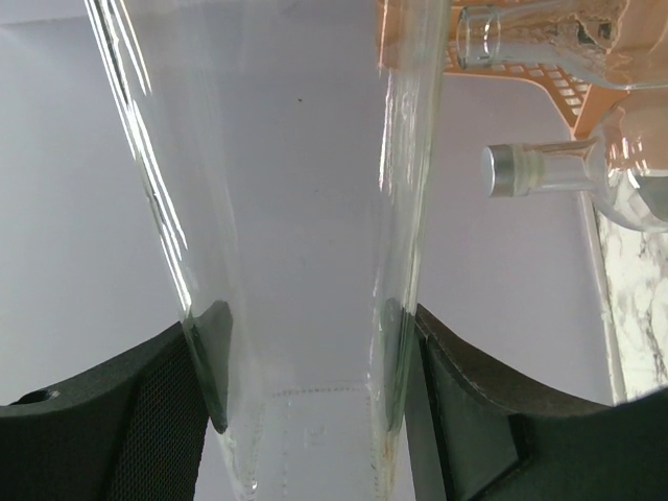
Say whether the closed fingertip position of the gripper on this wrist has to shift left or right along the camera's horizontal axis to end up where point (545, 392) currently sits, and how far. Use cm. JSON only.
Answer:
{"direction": "right", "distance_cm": 4.4}

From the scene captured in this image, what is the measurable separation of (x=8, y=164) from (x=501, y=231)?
784 mm

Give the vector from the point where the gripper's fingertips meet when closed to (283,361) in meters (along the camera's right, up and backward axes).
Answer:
(-0.006, -0.009, 0.029)

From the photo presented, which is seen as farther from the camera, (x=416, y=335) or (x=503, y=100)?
(x=503, y=100)

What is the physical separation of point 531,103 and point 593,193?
46.8 cm

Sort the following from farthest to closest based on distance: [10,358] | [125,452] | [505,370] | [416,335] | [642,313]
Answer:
[10,358], [642,313], [416,335], [505,370], [125,452]

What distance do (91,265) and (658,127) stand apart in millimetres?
701

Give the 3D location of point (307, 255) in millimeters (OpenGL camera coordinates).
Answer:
(-6, -1, -108)

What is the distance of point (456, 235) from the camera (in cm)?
65.8

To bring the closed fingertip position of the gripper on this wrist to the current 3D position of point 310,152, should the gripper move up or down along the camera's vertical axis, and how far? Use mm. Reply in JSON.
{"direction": "up", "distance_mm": 42}

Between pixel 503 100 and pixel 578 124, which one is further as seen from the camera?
pixel 503 100

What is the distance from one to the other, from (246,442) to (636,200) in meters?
0.27

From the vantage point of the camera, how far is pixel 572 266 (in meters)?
0.64

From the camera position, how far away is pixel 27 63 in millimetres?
774

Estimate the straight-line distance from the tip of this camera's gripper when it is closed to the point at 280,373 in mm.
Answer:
31

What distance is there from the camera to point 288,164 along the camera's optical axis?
0.10 m

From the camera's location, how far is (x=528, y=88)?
0.70 m

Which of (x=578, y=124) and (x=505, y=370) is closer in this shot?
(x=505, y=370)

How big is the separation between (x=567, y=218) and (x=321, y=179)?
0.65 metres

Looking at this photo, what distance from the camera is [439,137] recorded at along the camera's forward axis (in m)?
0.69

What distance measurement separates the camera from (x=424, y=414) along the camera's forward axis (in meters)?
0.10

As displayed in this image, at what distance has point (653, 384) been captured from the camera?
502mm

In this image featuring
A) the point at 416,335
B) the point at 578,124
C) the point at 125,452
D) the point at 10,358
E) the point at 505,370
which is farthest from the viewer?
the point at 10,358

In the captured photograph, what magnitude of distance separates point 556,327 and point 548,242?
0.12 metres

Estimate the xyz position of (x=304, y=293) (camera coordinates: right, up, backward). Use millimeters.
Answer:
(-7, -11, -112)

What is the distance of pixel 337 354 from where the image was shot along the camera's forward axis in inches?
4.75

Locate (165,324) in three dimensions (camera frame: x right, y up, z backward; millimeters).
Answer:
(-245, -107, -652)
